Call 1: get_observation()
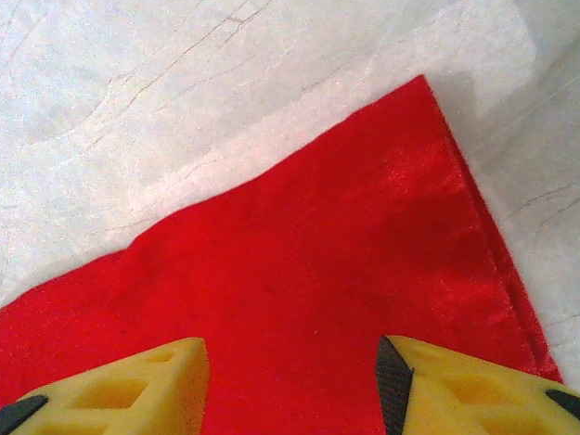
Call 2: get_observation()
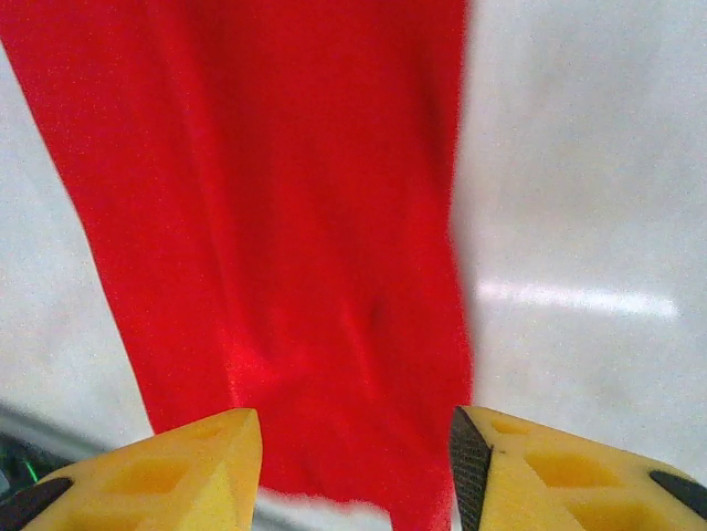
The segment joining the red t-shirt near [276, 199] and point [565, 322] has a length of 10.6 centimetres.
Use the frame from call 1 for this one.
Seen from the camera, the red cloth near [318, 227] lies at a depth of 12.2 centimetres.
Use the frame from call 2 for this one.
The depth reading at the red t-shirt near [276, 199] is 15.8 centimetres.
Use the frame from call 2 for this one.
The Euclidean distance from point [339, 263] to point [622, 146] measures 9.4 centimetres.
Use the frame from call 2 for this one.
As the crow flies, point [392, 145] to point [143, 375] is 21.2 centimetres.
